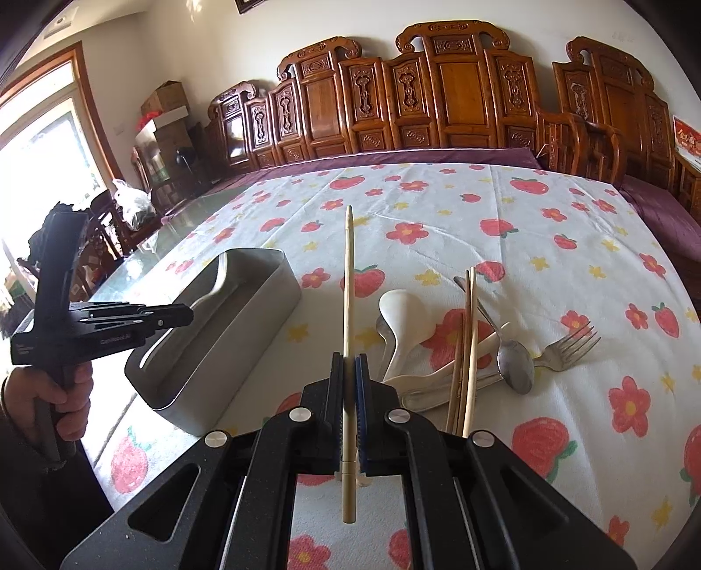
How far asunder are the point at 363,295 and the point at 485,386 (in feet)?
0.51

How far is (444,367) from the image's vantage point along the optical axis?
192 millimetres

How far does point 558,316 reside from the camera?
0.647 feet

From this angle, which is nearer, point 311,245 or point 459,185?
point 311,245

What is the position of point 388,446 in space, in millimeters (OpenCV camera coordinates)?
(12, 44, 70)

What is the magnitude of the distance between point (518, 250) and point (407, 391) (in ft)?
0.72

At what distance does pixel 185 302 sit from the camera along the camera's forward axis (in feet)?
0.94

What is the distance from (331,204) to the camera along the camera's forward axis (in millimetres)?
486

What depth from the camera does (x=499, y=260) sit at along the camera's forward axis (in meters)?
0.27

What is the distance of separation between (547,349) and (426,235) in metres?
0.21

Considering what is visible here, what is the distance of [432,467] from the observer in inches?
2.20

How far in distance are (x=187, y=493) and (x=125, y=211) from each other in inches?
86.51

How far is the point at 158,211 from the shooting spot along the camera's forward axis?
4.595ft

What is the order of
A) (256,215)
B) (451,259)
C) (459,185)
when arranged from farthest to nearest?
(256,215) → (459,185) → (451,259)

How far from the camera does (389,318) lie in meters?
0.21

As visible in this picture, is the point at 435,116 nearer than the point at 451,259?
No

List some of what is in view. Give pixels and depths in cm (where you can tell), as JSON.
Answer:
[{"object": "metal fork", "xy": [565, 346], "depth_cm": 17.2}, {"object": "metal spoon", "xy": [515, 361], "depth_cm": 17.1}, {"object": "white spoon", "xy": [403, 320], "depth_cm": 20.7}, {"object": "strawberry-and-flower tablecloth", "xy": [569, 245], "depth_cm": 25.8}, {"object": "tray", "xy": [245, 333], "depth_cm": 23.0}, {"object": "single pale chopstick", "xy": [348, 307]}]

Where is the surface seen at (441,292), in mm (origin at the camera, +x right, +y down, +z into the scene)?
(93, -4, 260)
